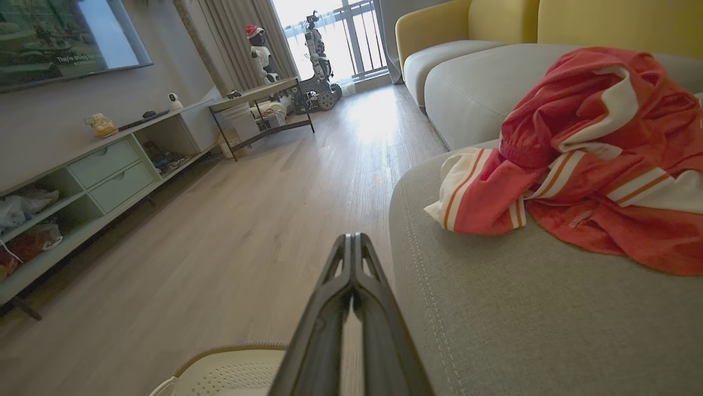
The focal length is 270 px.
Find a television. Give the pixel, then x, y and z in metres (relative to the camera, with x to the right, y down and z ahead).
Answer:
[66, 33], at (-1.787, -1.037, 1.630)

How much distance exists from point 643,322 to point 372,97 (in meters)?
3.106

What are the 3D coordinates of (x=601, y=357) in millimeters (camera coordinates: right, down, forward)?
(162, 103, 169)

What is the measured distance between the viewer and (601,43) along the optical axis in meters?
0.910

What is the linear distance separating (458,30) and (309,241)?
242.7cm

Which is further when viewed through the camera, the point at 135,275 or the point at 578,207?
the point at 135,275

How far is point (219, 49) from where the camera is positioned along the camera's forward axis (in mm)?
3205

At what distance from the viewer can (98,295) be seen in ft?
3.581

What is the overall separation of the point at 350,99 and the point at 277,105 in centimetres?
87.0

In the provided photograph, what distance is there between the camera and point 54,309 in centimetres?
108.9

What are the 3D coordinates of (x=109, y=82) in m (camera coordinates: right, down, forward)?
(-1.727, -0.828, 1.906)

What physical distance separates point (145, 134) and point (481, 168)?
8.294ft

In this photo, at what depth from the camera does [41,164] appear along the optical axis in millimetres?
1445

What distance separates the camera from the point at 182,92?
252.7 cm

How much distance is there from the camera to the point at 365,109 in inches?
103.81

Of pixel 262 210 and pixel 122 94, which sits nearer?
pixel 262 210

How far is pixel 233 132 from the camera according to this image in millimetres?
2296

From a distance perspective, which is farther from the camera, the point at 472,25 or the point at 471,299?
the point at 472,25
